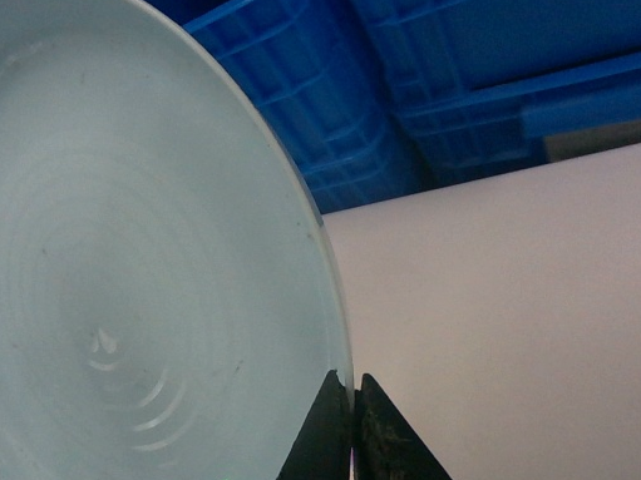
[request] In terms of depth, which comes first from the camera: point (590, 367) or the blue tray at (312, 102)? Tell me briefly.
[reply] Point (590, 367), I think.
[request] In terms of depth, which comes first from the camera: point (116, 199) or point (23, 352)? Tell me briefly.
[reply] Point (116, 199), I think.
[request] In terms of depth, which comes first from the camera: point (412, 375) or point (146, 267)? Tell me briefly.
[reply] Point (146, 267), I think.
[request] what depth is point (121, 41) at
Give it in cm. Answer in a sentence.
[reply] That's 11.5 centimetres.
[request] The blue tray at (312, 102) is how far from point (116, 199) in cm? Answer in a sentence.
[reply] The distance is about 28.7 centimetres.
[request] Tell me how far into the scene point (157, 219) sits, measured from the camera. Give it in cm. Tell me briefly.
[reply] Roughly 12.7 centimetres.
